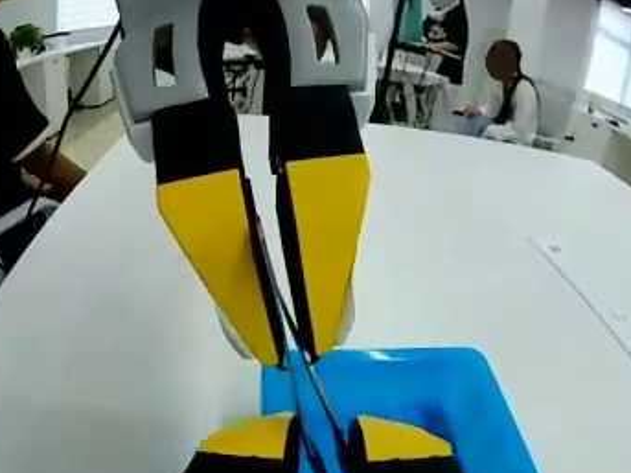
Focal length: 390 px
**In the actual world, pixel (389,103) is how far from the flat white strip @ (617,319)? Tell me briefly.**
About 2.13 meters.

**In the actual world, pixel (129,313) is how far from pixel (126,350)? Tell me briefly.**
About 0.04 meters.

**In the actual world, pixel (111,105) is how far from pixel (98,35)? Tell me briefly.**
About 0.89 meters.

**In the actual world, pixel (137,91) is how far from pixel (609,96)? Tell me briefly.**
About 5.84 meters.

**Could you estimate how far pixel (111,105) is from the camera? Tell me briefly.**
Approximately 3.54 meters.

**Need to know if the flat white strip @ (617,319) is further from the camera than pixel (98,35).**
no

